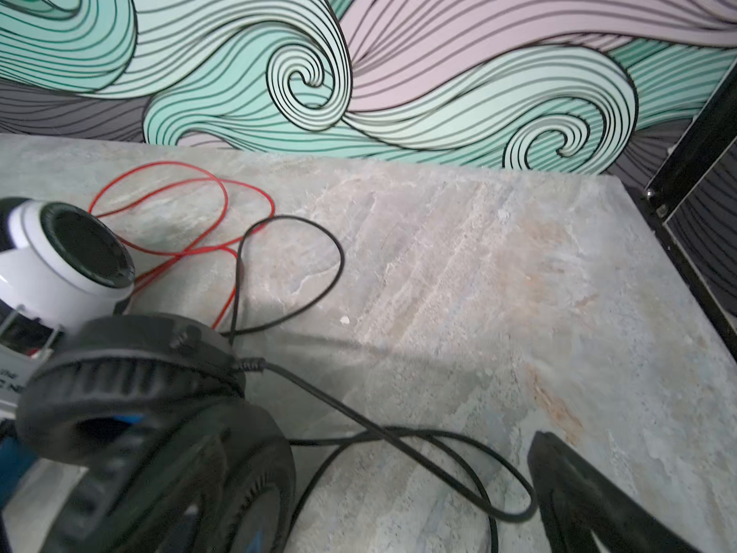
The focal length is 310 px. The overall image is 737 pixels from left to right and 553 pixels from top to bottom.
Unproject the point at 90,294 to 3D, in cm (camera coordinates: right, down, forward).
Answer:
(-18.6, 1.1, 21.3)

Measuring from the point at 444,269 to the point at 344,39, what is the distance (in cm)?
28.2

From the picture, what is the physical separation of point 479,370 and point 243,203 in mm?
315

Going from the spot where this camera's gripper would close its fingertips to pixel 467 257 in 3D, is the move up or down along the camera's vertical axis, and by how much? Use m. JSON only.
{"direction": "up", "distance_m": 0.067}

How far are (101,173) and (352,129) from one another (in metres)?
0.345

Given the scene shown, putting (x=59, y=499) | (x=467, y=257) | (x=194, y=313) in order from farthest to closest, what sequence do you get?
(x=467, y=257) > (x=194, y=313) > (x=59, y=499)

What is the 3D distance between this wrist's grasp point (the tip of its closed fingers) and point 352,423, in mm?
135

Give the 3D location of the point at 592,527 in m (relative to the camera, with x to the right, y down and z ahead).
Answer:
(0.053, 0.055, 0.072)

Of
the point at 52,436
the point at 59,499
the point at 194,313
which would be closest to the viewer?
the point at 52,436

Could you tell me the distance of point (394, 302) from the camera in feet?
0.937

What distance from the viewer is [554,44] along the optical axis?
33.0cm

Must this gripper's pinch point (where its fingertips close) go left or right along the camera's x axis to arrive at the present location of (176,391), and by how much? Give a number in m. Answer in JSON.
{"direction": "left", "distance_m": 0.092}

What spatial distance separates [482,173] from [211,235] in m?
0.341

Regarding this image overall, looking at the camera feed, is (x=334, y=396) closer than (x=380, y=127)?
Yes

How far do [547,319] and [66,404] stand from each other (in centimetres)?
31.8

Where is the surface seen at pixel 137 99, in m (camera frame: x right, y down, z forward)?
(-0.337, -0.242, 0.460)

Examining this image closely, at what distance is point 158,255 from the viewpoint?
13.00 inches

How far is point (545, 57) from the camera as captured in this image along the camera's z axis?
1.115 ft

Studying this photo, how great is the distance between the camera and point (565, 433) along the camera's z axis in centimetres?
21.2

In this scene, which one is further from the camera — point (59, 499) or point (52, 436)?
point (59, 499)

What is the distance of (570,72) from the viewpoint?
13.55 inches

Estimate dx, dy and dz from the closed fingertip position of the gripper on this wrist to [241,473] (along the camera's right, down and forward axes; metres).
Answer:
(-0.052, 0.025, 0.032)

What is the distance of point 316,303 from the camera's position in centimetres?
28.7

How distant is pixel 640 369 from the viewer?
0.239 meters

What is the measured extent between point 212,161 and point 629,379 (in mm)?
520

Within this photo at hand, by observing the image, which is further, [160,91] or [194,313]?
[160,91]

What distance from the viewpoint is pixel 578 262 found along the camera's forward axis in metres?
0.310
